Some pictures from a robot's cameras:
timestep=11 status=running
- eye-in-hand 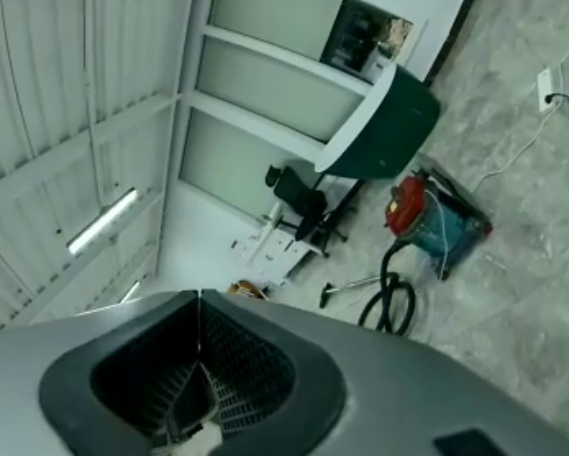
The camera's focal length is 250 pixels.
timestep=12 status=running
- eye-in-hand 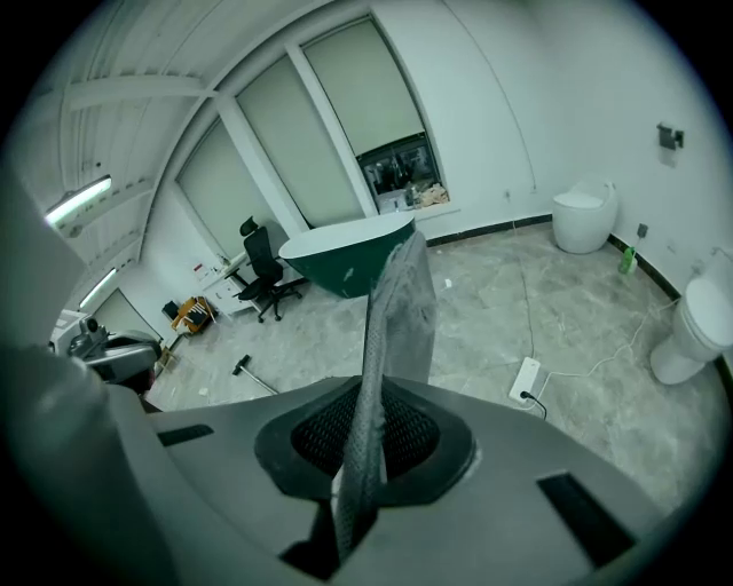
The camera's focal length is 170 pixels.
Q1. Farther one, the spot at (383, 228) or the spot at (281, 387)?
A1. The more distant is the spot at (383, 228).

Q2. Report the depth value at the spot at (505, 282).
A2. Depth: 1.06 m.

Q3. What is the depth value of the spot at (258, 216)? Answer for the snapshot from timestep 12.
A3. Maybe 2.03 m.

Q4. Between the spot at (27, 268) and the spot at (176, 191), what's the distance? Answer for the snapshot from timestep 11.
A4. Estimated: 2.81 m.

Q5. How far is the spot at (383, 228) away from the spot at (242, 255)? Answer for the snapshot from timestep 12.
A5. About 2.03 m.

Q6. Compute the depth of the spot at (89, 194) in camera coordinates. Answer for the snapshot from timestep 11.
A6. Close to 2.31 m.

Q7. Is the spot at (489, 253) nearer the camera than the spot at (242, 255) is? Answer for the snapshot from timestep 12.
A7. Yes

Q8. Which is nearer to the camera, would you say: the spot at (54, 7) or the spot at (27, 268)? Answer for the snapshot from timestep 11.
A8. Looks like the spot at (54, 7).

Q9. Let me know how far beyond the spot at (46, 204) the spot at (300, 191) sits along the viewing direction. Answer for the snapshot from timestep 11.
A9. Around 1.52 m deeper.

